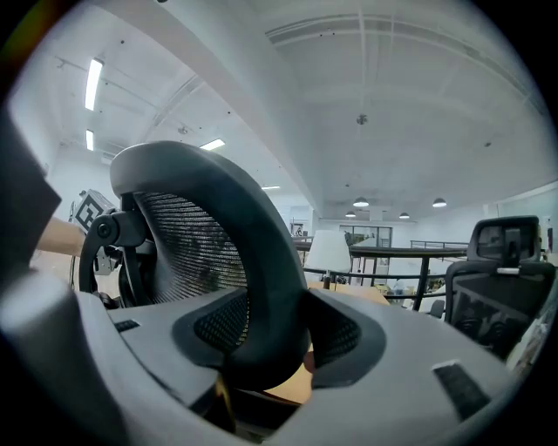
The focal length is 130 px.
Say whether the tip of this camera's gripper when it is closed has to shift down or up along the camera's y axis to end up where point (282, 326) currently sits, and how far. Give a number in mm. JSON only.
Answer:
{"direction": "down", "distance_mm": 20}

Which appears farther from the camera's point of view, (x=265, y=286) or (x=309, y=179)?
(x=309, y=179)

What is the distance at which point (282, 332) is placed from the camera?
7.7 cm

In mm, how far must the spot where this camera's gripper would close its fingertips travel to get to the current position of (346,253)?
562

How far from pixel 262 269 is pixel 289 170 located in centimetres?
221.3

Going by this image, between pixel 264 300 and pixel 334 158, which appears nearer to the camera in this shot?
pixel 264 300

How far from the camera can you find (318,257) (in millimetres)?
583

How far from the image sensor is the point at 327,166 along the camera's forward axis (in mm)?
3791

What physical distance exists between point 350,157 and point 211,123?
365.3cm

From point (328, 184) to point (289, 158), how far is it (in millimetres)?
3652

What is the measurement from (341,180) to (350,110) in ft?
9.391

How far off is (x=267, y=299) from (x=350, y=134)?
11.444 feet

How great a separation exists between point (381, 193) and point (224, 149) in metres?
6.048

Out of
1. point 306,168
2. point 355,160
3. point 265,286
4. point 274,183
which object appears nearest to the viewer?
point 265,286

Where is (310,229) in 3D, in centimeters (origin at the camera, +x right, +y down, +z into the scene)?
(123.6, 29.4, 494.9)

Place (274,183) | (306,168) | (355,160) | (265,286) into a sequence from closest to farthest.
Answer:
(265,286) < (306,168) < (355,160) < (274,183)

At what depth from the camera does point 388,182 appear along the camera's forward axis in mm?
3867

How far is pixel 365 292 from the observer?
2.179ft

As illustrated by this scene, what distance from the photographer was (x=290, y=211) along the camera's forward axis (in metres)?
5.533

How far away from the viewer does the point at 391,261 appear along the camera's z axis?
4.801m

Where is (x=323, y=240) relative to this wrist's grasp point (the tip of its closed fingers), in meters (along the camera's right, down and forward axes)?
(0.222, 0.037, 0.493)

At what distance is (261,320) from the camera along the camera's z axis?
78 millimetres

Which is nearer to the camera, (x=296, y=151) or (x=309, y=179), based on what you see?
(x=296, y=151)

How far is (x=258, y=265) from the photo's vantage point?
7.8cm

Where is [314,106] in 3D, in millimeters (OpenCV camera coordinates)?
(654, -2122, 1904)

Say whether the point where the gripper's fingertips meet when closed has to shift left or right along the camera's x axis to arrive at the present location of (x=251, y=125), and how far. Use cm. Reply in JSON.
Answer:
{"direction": "left", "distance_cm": 26.8}

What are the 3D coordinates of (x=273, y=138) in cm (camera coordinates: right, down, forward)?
(-6.0, -94.4, 132.5)
